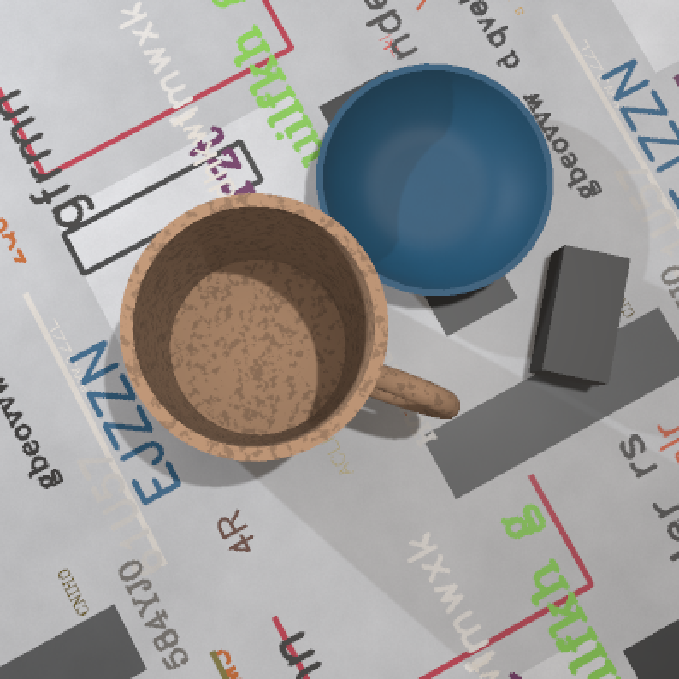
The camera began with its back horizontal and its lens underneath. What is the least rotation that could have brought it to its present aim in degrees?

6 deg

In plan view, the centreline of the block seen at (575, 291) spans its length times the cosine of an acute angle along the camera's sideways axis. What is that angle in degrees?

78 deg

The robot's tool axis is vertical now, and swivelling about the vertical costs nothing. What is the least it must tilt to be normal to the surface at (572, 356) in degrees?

0 deg

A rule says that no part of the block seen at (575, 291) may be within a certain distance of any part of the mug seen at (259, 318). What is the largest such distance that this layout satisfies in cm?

5 cm

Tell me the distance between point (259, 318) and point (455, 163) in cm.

12 cm

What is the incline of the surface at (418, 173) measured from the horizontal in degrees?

0 deg

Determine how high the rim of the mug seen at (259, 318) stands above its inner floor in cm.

10 cm

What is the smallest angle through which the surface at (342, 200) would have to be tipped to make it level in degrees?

46 deg

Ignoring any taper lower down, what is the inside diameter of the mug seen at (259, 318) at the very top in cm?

9 cm

